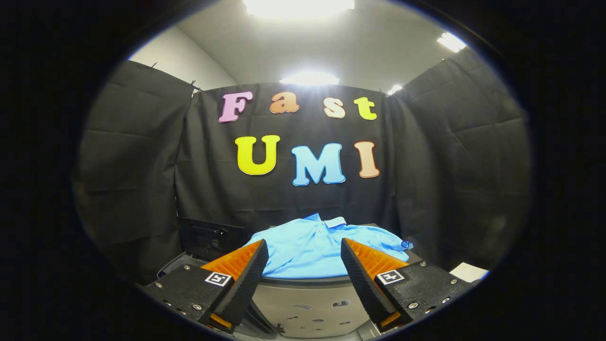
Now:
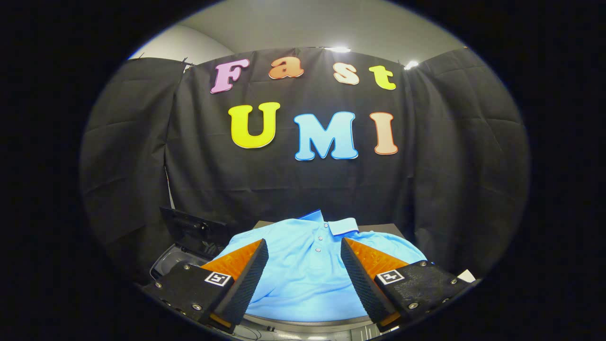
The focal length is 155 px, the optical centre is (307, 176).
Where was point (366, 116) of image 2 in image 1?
[351, 145]
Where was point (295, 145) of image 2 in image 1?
[292, 172]
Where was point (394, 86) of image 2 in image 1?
[375, 116]
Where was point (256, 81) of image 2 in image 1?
[259, 114]
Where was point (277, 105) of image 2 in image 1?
[277, 138]
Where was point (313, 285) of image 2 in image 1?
[320, 254]
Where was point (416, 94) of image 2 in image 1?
[394, 120]
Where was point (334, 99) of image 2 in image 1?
[324, 132]
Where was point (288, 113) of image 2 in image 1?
[286, 145]
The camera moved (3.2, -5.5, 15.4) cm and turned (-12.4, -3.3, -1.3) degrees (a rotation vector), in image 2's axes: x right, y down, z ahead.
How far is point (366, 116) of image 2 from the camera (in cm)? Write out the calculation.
Match in image 1: (351, 145)
Lens distortion: too large to triangulate
Depth by eye: about 79.8 cm
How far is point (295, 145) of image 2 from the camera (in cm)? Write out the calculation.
Match in image 1: (292, 172)
Lens distortion: too large to triangulate
Depth by eye: about 85.4 cm
